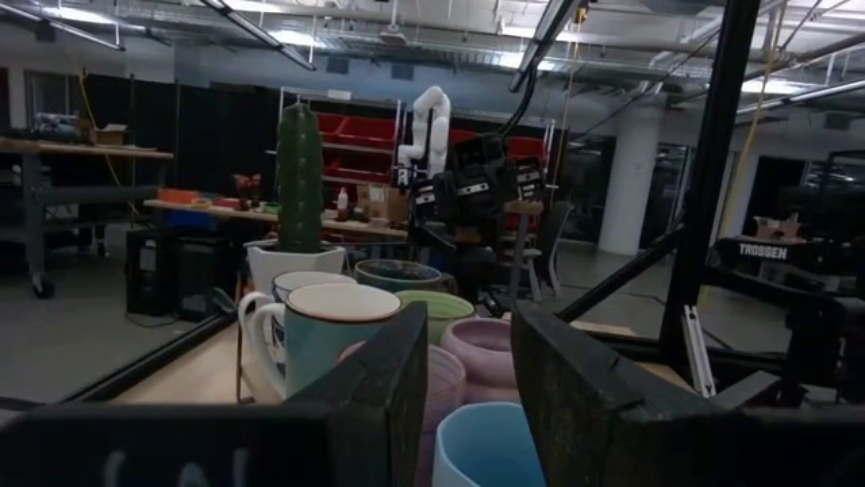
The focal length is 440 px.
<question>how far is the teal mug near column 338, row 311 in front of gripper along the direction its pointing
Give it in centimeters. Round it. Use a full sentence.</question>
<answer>The remaining forward travel before the fingers are even with the teal mug near column 338, row 311 is 19cm.</answer>
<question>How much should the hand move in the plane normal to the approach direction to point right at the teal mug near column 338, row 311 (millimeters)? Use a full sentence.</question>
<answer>The alignment correction needed for the teal mug near column 338, row 311 in gripper coordinates is 83mm left and 100mm down.</answer>
